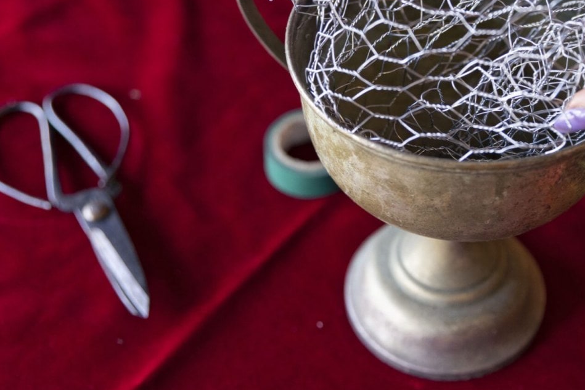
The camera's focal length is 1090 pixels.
[request] closest to cam between the roll of teal floral tape at pixel x=290, y=165 and the chicken wire mesh ball at pixel x=462, y=4?
[reply] The chicken wire mesh ball
[request] Is the scissor handle loop at pixel x=43, y=151 less than 0.41 metres away from where the picture was taken? Write 1 for yes and 0 for no.
[reply] 0
[request] Depth to the point at x=412, y=264, please.
[reply] 0.572 metres
[request] If you stretched a string from the scissor handle loop at pixel x=43, y=151 straight to the roll of teal floral tape at pixel x=290, y=165, how long would it be?
[reply] 0.149 metres
[request] Depth estimate for the vintage scissors at pixel x=81, y=201, please.
[reply] 0.594 metres
[request] How far off is the point at x=328, y=347 from whoever took this picture?
[reply] 0.552 metres
[request] How far are the point at x=412, y=264 and the vintage scissors at pixel x=81, y=201 from each other?
[reply] 0.185 metres
